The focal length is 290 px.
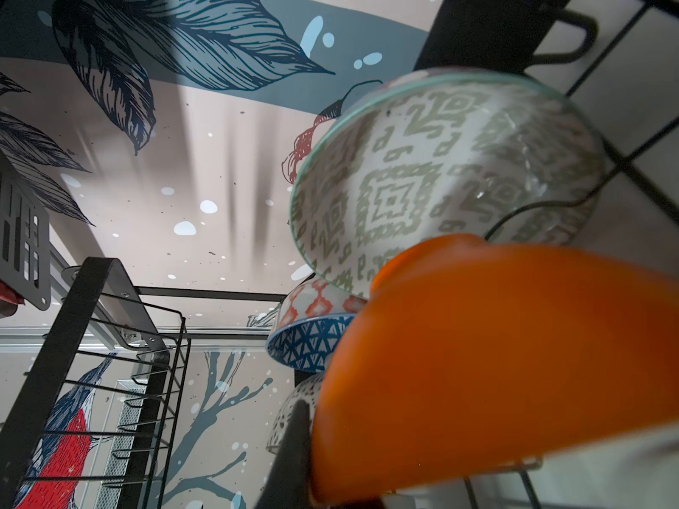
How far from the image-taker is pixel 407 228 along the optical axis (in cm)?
17.3

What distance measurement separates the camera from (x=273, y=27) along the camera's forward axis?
0.228m

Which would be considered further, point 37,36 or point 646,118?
point 37,36

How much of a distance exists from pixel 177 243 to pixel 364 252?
0.368m

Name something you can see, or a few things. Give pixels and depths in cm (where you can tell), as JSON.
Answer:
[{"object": "grey-green bowl", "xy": [434, 176], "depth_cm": 15.5}, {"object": "plain orange bowl", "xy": [509, 361]}]

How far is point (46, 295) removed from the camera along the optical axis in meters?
0.247

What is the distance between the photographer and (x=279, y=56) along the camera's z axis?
0.245 metres

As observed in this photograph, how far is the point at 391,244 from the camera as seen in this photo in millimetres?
176

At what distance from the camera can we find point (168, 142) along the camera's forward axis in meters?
0.296

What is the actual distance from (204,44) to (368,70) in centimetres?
14.3

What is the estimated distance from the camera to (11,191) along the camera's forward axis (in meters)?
0.231

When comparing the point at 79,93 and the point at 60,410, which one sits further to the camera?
the point at 60,410

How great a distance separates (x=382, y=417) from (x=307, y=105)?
0.281 metres

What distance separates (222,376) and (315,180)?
0.654 metres

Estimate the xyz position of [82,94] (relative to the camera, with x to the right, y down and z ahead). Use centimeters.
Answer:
(-24.1, -14.0, 24.8)

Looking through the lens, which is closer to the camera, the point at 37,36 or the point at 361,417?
the point at 361,417

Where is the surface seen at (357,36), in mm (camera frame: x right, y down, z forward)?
(14, -170, 239)

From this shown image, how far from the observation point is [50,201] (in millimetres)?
336
